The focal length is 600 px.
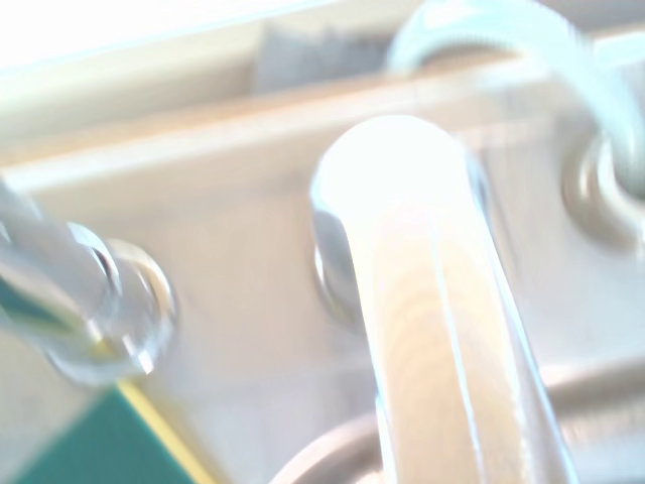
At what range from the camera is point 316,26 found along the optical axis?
43.8 cm

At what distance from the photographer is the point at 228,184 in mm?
378

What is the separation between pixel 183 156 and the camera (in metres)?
0.379

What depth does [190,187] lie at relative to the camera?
0.378 m

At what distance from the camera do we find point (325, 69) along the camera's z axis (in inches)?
16.99

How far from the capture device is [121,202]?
37.3 centimetres
